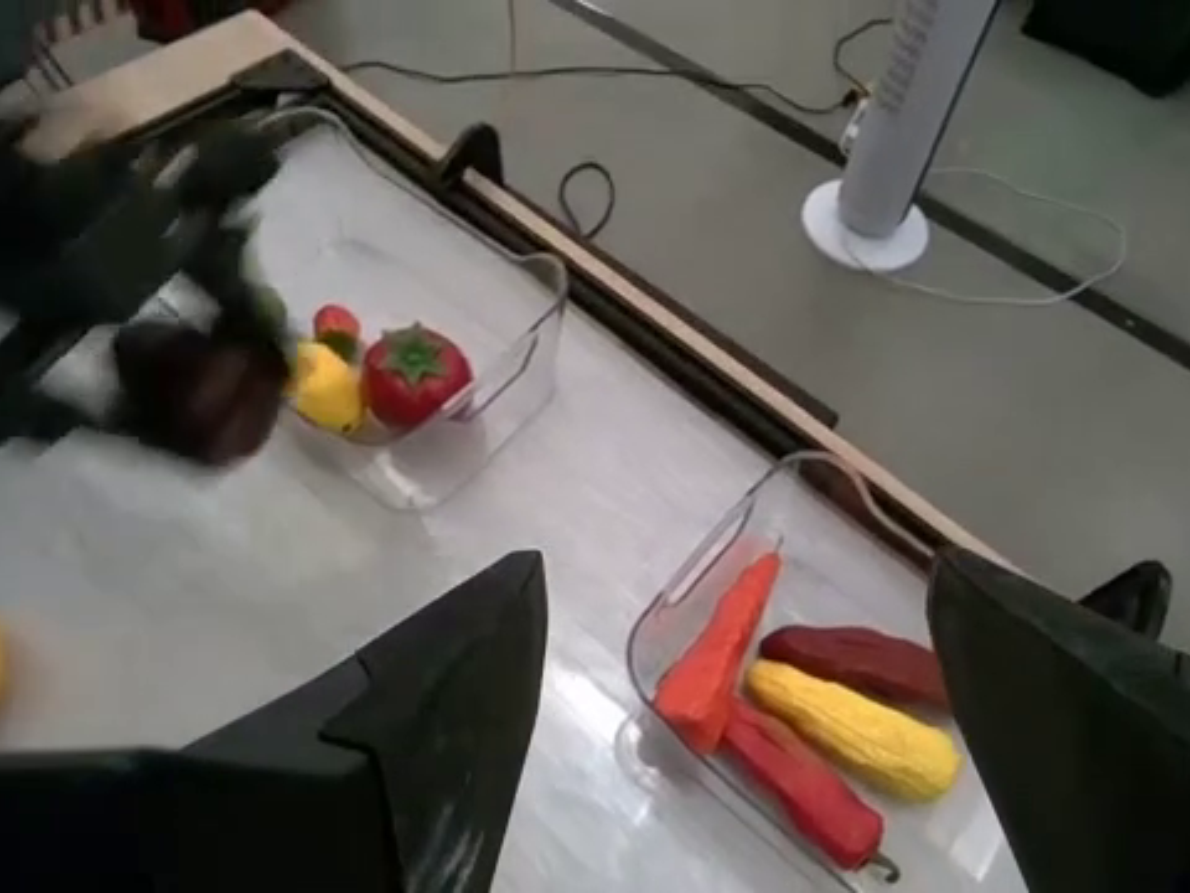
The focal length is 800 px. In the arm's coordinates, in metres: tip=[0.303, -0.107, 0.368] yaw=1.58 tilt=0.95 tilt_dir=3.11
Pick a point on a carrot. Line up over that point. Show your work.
Carrot: at (717, 646)
Going straight down, the gripper lands at: (645, 877)
Offset right in the picture ≈ 0.036 m
Offset up in the picture ≈ 0.109 m
Picture right, in the arm's axes = (cos(yaw), sin(yaw)) = (cos(1.58), sin(1.58)) = (-0.009, 1.000)
Picture up, in the arm's axes = (-sin(yaw), cos(yaw)) = (-1.000, -0.009)
Move = offset right × picture right + offset up × picture up = 0.036 × (-0.009, 1.000) + 0.109 × (-1.000, -0.009) = (-0.109, 0.035) m
New position = tip + move = (0.303, -0.107) + (-0.109, 0.035) = (0.194, -0.072) m
Length of the move = √((-0.109)² + 0.035²) = 0.114 m
Lined up to begin with (within 0.02 m)? 0.114 ≥ 0.02, so no
